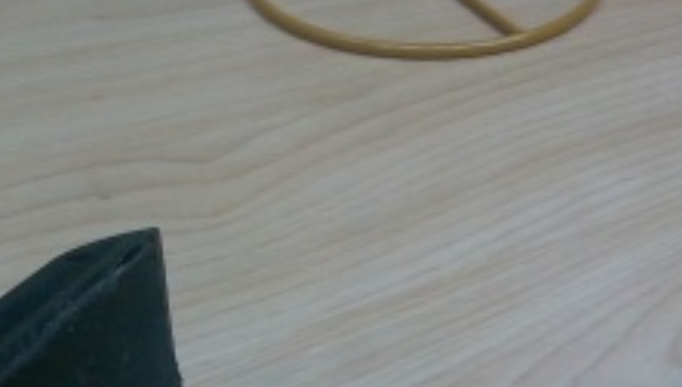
(1) farther from camera: the point at (545, 59) than the point at (216, 274)? Return JSON.
Solution: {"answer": true}
(2) What distance is the point at (342, 379) from the camera at, in centimetres? Return JSON.
Solution: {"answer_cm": 14.9}
(3) how far between the point at (545, 59) and the point at (1, 136)
Give it in centimetres. Return JSON.
Solution: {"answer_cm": 18.8}
